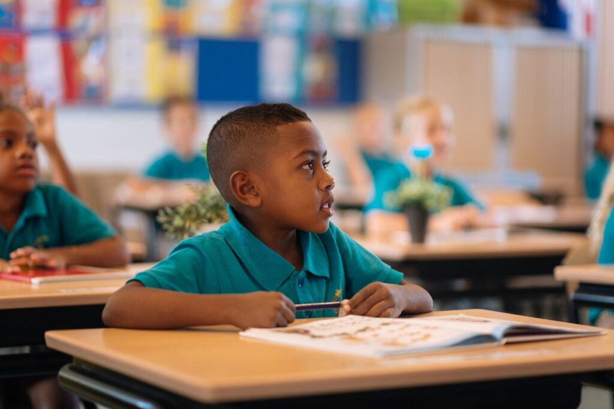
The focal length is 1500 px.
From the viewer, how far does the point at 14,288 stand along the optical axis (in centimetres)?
328

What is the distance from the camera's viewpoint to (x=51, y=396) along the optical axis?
3.71 m

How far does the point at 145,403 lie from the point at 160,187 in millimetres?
8079

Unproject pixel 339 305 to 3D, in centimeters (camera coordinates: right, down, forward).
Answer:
(6, 17, 260)

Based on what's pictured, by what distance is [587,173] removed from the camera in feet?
43.1

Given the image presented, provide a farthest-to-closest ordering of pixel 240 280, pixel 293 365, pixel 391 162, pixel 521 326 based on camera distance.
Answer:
1. pixel 391 162
2. pixel 240 280
3. pixel 521 326
4. pixel 293 365

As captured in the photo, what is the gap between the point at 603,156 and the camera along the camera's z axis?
506 inches

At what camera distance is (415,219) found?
18.8ft

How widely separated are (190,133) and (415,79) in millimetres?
2808

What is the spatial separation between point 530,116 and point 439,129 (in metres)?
6.78

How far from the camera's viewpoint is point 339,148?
1213 centimetres

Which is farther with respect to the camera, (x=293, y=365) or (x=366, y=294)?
(x=366, y=294)

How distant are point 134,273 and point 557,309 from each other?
6.12 metres

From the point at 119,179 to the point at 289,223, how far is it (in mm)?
7884

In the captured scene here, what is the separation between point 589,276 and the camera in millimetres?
4015

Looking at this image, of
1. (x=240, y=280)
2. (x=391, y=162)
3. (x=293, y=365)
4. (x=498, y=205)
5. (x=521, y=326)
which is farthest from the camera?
(x=391, y=162)

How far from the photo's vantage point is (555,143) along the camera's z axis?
13763mm

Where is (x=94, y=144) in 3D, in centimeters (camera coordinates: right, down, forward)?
(-155, -44, 1094)

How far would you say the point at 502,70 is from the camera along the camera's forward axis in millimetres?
13139

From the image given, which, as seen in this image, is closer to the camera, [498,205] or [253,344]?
[253,344]

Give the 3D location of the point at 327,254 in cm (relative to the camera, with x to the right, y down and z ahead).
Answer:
(4, 10, 291)

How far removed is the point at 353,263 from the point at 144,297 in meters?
0.63

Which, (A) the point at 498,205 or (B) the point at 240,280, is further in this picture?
(A) the point at 498,205
